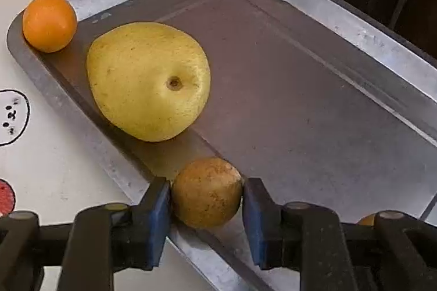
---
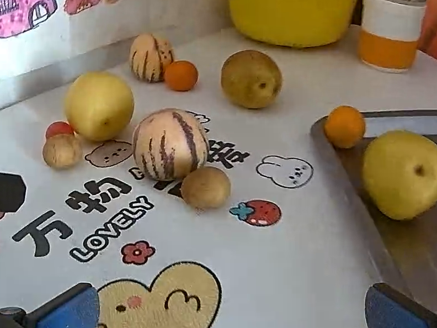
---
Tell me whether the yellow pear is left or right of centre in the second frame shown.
right

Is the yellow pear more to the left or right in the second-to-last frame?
left

